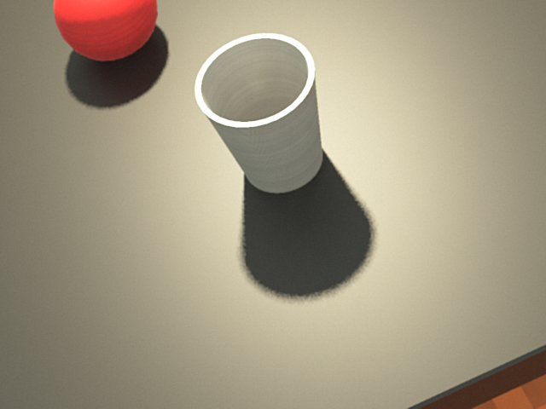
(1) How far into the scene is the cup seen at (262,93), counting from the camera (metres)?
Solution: about 0.981 metres
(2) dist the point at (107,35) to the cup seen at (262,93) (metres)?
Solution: about 0.125 metres
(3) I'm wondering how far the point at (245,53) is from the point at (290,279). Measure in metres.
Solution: about 0.141 metres
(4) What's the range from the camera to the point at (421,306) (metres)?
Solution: about 0.904 metres
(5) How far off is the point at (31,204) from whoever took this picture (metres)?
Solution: about 1.017 metres
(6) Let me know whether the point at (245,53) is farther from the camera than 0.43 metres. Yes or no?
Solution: yes
